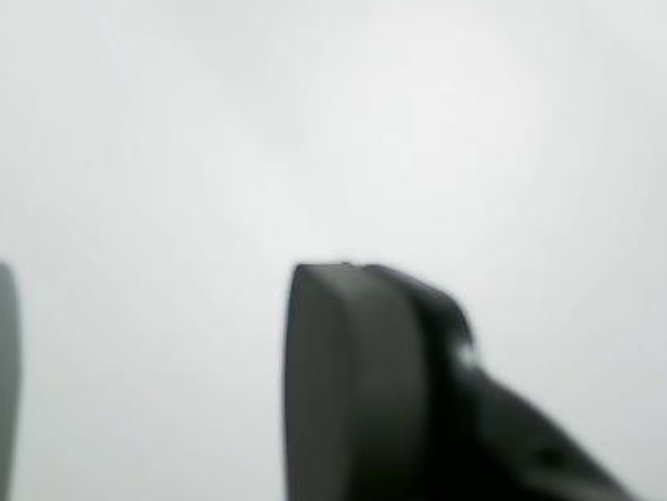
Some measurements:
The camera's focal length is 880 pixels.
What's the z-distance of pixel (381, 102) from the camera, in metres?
0.25m
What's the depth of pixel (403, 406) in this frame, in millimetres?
89mm
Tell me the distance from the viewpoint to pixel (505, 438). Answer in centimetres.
9cm
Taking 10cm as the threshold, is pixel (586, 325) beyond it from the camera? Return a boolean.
true
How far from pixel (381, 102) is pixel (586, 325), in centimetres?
8cm
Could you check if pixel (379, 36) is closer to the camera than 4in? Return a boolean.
false
